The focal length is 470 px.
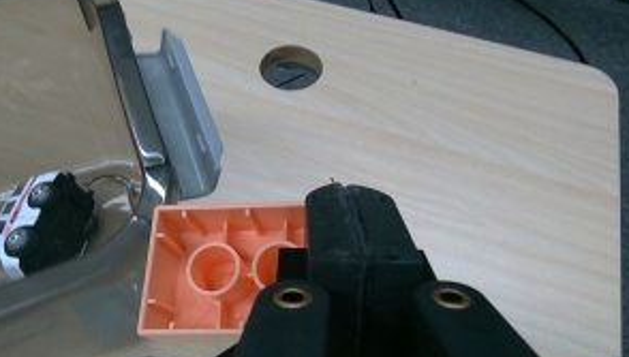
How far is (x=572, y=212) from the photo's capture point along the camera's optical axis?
31.0 cm

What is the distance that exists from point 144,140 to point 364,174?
0.587 ft

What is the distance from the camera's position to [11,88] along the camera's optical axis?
0.822ft

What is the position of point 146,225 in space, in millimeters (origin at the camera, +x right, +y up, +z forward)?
(-56, -16, 153)

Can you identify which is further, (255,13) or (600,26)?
(600,26)

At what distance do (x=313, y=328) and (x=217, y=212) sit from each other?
0.067 m

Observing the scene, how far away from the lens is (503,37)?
134.0 cm

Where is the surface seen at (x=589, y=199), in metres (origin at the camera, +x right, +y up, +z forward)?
(0.186, -0.015, 0.316)

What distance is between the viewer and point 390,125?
1.131 feet

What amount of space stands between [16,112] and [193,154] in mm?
137

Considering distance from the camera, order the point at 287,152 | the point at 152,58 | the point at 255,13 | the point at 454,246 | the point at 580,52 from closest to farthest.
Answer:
the point at 152,58, the point at 454,246, the point at 287,152, the point at 255,13, the point at 580,52

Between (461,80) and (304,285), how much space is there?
331mm

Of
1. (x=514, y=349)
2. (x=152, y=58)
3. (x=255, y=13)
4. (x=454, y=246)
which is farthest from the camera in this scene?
(x=255, y=13)

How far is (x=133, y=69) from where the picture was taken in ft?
0.627

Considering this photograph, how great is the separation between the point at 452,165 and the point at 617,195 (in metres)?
0.112

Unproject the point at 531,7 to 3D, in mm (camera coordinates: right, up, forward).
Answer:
(650, 513, 1416)

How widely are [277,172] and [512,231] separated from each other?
0.522 feet

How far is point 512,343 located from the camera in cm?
6.2

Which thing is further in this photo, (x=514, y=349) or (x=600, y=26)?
(x=600, y=26)

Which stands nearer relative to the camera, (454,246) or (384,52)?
(454,246)

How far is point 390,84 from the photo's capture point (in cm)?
36.7

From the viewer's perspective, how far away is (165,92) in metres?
0.220

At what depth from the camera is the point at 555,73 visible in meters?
0.379
